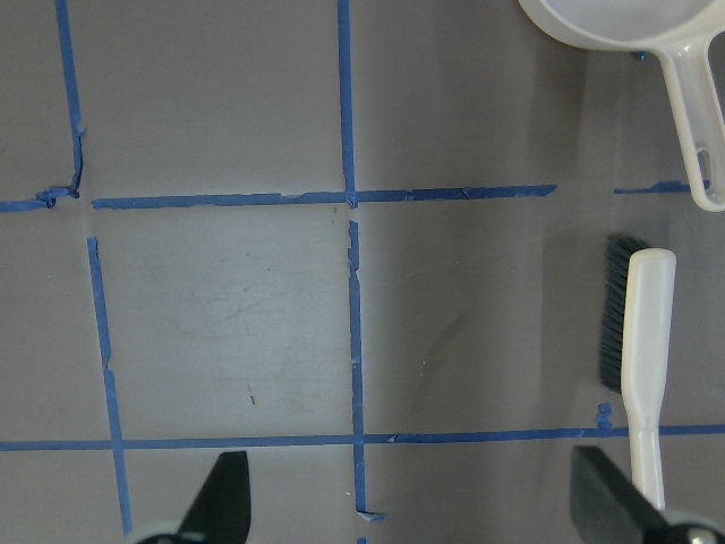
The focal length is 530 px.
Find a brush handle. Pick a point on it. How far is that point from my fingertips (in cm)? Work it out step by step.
Where the fingertips would meet: pixel (406, 462), depth ≈ 16.0 cm
Brush handle: pixel (650, 277), depth ≈ 43.5 cm
Ahead = object depth − fingertip depth = 43.5 − 16.0 = 27.5 cm
Right of the fingertips ≈ 22.4 cm
Down from the fingertips ≈ -5.5 cm
Straight-line distance = √(ahead² + right² + down²) = √(27.5² + 22.4² + (-5.5)²) = 35.9 cm
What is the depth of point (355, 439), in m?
0.523
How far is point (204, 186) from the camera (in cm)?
47.4
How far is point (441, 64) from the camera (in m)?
0.451
